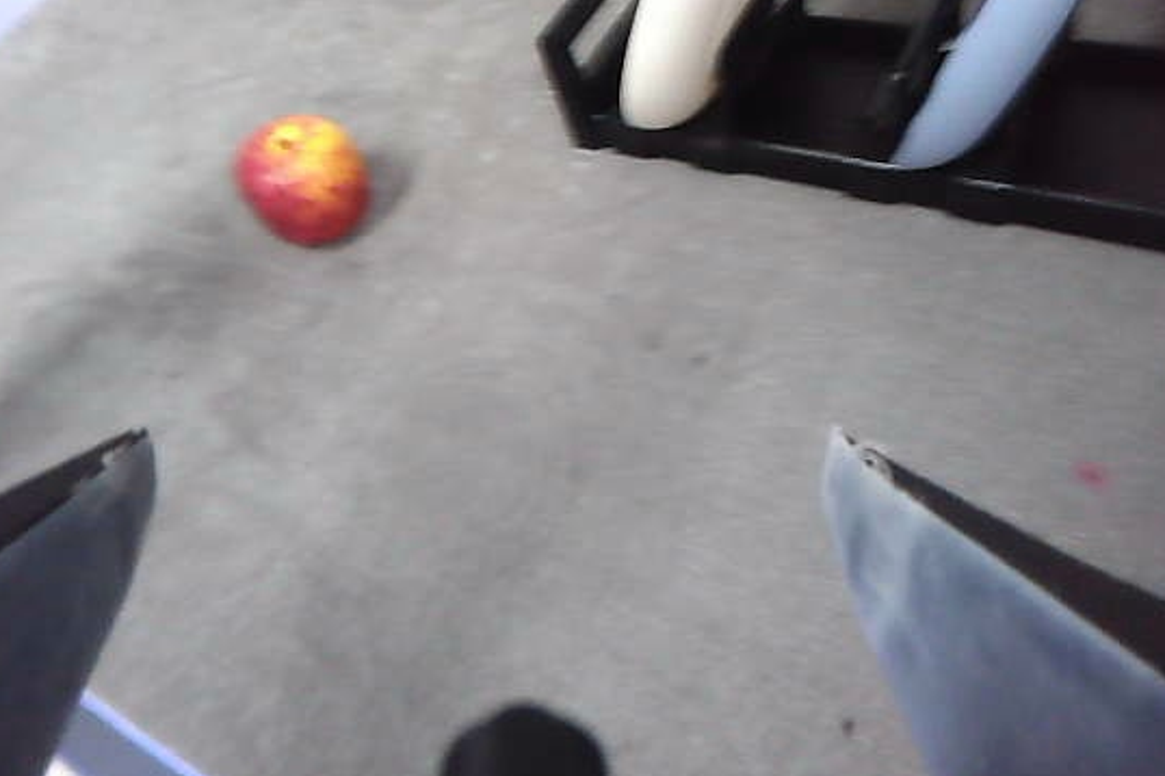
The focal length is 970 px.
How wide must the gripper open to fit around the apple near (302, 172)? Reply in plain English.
2.7 in

